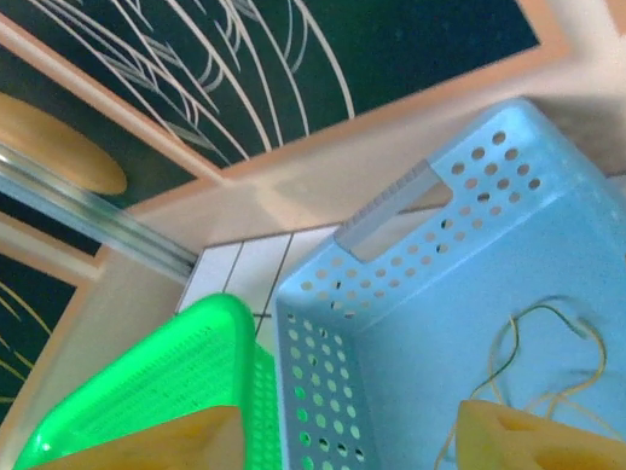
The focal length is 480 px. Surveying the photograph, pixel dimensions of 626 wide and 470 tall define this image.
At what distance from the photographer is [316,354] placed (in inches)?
12.91

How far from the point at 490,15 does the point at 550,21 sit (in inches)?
1.10

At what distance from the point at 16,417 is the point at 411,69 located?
605 mm

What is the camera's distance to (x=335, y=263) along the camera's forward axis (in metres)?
0.333

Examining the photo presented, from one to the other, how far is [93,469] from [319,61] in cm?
26.8

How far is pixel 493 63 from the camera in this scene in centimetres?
25.2

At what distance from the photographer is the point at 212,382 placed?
43.7 cm

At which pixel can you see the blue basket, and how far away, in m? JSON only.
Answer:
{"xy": [349, 423], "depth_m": 0.305}

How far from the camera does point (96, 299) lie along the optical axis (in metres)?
0.657

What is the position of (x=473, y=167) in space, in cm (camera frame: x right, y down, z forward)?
(9.9, -4.2, 29.1)

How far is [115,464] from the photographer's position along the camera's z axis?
72 mm

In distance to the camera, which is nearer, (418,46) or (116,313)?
(418,46)

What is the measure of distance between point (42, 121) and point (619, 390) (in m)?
0.533

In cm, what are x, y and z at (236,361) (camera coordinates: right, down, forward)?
(-4.9, 8.2, 30.7)

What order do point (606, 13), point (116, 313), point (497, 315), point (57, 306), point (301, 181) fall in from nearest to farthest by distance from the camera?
1. point (606, 13)
2. point (497, 315)
3. point (301, 181)
4. point (57, 306)
5. point (116, 313)

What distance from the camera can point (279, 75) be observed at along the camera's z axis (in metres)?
0.318

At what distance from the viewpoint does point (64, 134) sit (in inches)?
19.79

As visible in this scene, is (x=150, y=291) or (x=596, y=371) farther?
(x=150, y=291)
